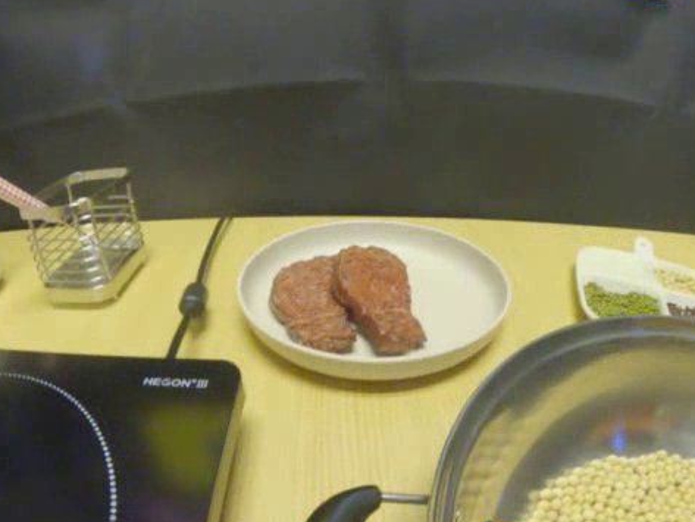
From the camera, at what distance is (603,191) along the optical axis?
556mm

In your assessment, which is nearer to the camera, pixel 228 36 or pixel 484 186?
pixel 228 36

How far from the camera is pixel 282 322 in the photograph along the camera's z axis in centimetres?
35.6

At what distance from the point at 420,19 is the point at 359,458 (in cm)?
49.8

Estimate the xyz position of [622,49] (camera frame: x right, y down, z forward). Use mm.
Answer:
(332, -316, 461)

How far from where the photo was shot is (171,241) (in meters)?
0.514

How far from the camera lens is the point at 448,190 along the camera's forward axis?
1.872 ft

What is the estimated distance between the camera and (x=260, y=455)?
0.249 m

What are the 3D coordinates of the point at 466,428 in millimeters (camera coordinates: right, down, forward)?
(46, 73, 166)

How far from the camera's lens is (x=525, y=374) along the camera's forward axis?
19.7cm

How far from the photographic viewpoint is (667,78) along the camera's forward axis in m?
0.470

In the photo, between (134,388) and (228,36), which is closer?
(134,388)

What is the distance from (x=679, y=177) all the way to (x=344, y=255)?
1.651 ft

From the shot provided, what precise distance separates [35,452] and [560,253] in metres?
0.512

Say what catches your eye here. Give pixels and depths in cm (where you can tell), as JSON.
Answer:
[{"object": "wire basket", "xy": [83, 231]}, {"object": "black induction cooktop", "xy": [5, 481], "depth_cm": 14.7}, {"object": "plate", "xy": [472, 290], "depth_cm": 40.1}, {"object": "steel pot", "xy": [666, 393], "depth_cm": 22.2}]

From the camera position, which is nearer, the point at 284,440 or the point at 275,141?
the point at 284,440

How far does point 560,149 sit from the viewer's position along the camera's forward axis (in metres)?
0.535

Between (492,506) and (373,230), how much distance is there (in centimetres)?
33.2
